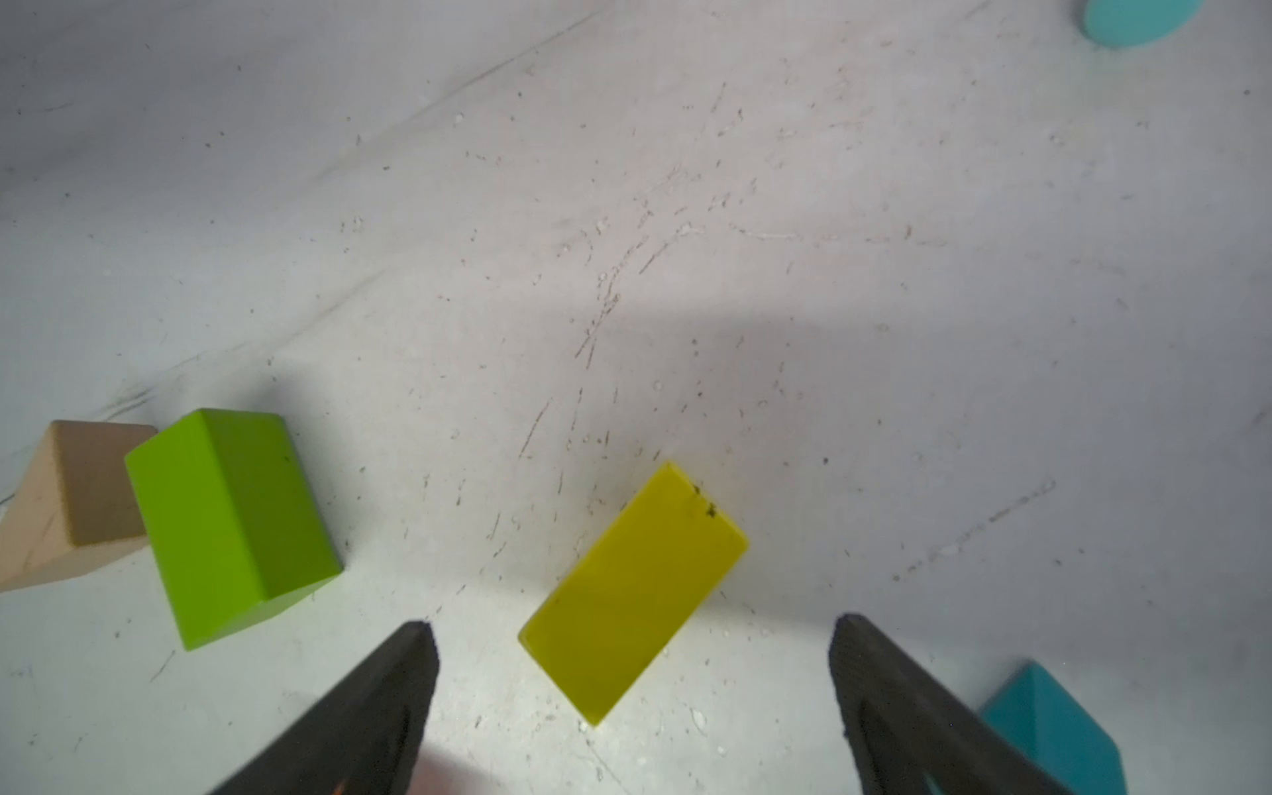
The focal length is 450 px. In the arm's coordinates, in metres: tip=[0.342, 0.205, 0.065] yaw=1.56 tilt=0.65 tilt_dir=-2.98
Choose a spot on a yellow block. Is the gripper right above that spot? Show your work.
Yellow block: pixel (633, 591)
Going straight down, the gripper lands at: (641, 611)
Offset right in the picture ≈ -0.002 m
Offset up in the picture ≈ 0.005 m
Picture right, in the arm's axes = (cos(yaw), sin(yaw)) = (cos(1.56), sin(1.56)) = (0.011, 1.000)
Picture up, in the arm's axes = (-sin(yaw), cos(yaw)) = (-1.000, 0.011)
Move = offset right * picture right + offset up * picture up = -0.002 * (0.011, 1.000) + 0.005 * (-1.000, 0.011) = (-0.005, -0.002) m
New position = tip + move = (0.342, 0.205) + (-0.005, -0.002) = (0.337, 0.203) m
Distance to move = sqrt((-0.005)^2 + (-0.002)^2) = 0.005 m
Lined up (within 0.02 m)? 0.005 < 0.02, so yes
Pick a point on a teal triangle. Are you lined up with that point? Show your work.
Teal triangle: pixel (1053, 729)
Going straight down, the gripper lands at: (641, 611)
Offset right in the picture ≈ 0.105 m
Offset up in the picture ≈ -0.026 m
Picture right, in the arm's axes = (cos(yaw), sin(yaw)) = (cos(1.56), sin(1.56)) = (0.011, 1.000)
Picture up, in the arm's axes = (-sin(yaw), cos(yaw)) = (-1.000, 0.011)
Move = offset right * picture right + offset up * picture up = 0.105 * (0.011, 1.000) + (-0.026) * (-1.000, 0.011) = (0.027, 0.105) m
New position = tip + move = (0.342, 0.205) + (0.027, 0.105) = (0.369, 0.310) m
Distance to move = sqrt(0.027^2 + 0.105^2) = 0.108 m
Lined up (within 0.02 m)? 0.108 >= 0.02, so no
